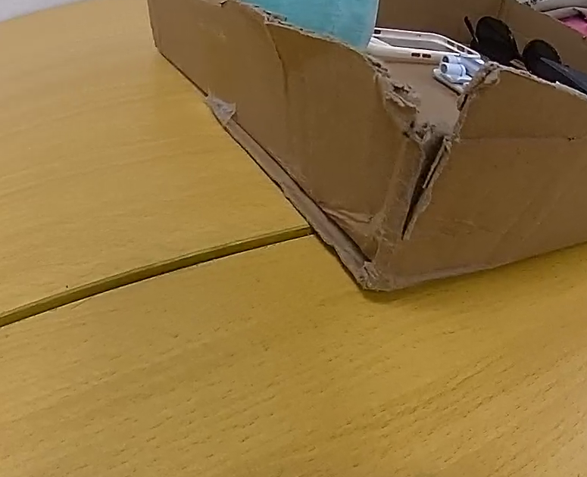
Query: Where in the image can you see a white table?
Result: I can't spot any white table.
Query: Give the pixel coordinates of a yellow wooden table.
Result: x=164, y=371
